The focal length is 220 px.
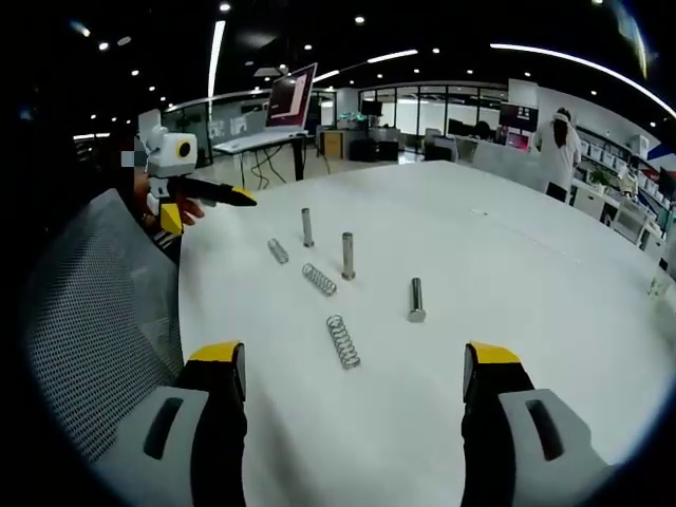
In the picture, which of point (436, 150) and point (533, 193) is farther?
point (436, 150)

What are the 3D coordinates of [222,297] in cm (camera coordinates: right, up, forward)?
(-15.3, -5.9, 23.9)

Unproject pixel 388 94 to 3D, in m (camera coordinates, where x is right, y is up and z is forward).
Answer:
(1.045, 3.957, 4.656)

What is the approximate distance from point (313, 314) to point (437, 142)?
13.695ft

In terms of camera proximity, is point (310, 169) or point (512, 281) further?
point (310, 169)

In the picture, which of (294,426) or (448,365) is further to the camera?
(448,365)

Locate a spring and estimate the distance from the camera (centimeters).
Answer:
(342, 340), 19.0 centimeters

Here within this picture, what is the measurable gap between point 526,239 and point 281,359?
0.468 meters

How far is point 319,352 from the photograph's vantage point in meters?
0.180

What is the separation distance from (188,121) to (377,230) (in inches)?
234.02

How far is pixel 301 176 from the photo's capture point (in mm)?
936

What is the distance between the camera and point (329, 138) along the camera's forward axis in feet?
14.732

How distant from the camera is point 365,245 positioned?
335 mm

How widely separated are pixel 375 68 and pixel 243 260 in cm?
581.5

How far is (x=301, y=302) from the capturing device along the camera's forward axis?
0.770 feet

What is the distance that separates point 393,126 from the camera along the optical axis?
4872 mm

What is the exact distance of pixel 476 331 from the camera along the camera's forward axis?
0.609 ft

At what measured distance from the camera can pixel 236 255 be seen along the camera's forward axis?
320 mm
